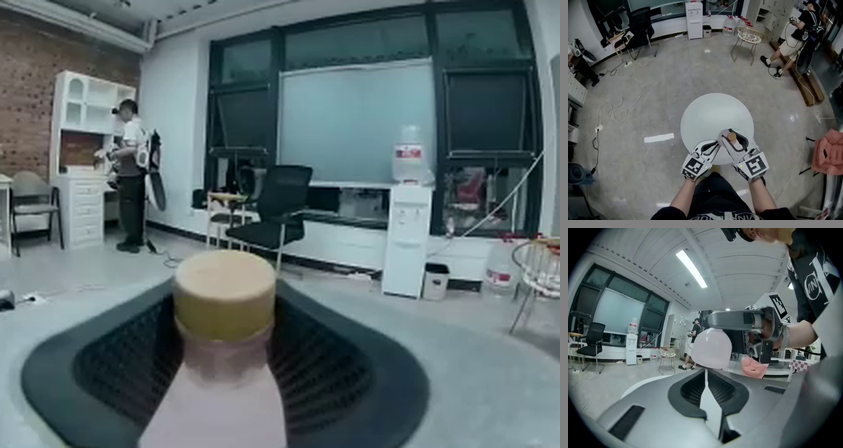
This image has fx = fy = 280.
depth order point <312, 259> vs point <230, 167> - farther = point <230, 167>
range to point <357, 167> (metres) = 2.68
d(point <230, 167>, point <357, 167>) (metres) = 1.46
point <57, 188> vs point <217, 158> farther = point <217, 158>
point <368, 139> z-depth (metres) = 2.58
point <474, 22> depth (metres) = 1.93
